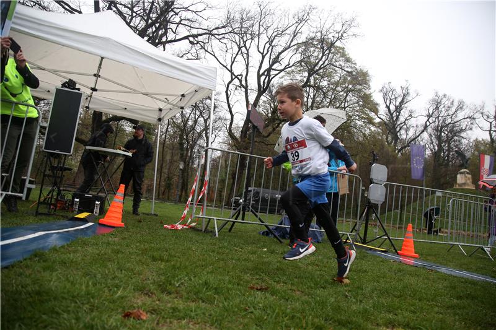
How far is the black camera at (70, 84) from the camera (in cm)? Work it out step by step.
Edges: (61, 84), (80, 88)
Real size ≈ 29.9 cm
Size in the image = √((80 - 61)² + (88 - 84)²) = 19 px
Focal length ≈ 330 px
Depth = focal length · real size / size in the image = 330 · 29.9 / 19 = 519.3 cm
